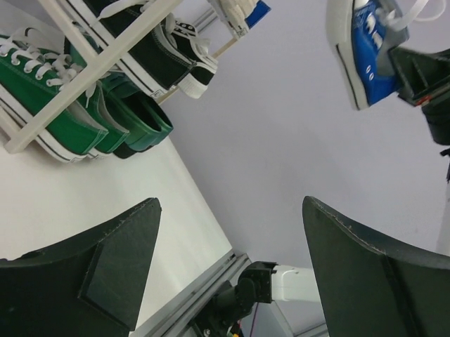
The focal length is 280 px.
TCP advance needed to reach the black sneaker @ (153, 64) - 10.8 in
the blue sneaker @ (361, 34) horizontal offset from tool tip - 6.8 in to the right
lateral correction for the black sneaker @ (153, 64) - Left
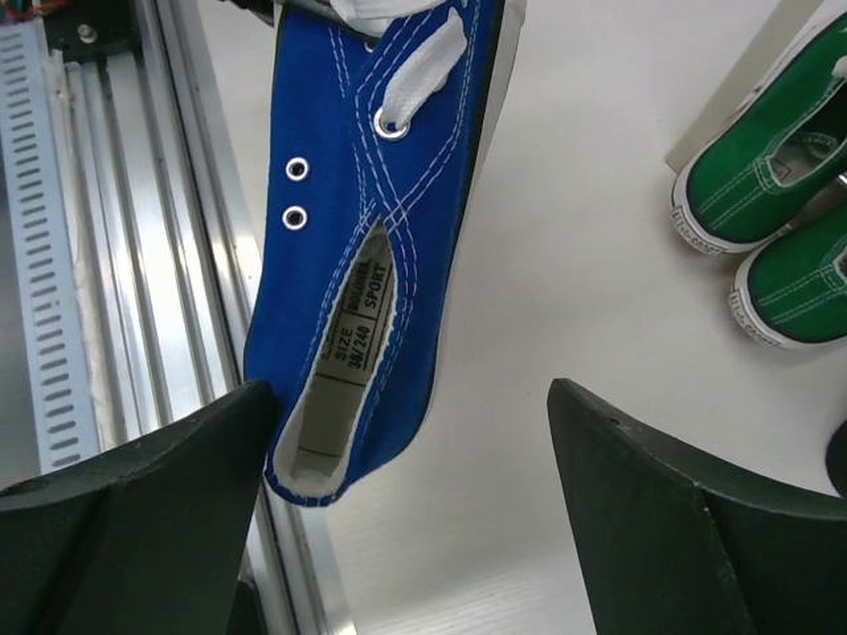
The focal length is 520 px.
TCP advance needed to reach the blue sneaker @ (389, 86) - 2.1 in
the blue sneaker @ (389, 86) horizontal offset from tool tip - 0.2 in to the left
